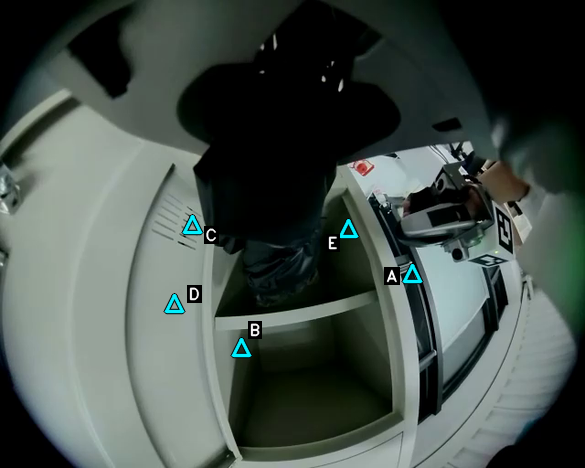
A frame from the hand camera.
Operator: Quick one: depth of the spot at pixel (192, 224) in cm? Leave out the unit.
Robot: 17.3
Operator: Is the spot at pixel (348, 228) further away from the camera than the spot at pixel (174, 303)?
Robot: Yes.
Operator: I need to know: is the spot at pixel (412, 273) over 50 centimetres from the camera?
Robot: Yes.
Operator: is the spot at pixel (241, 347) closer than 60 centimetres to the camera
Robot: Yes.
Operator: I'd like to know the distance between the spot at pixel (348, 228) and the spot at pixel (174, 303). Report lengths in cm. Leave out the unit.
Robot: 33.4
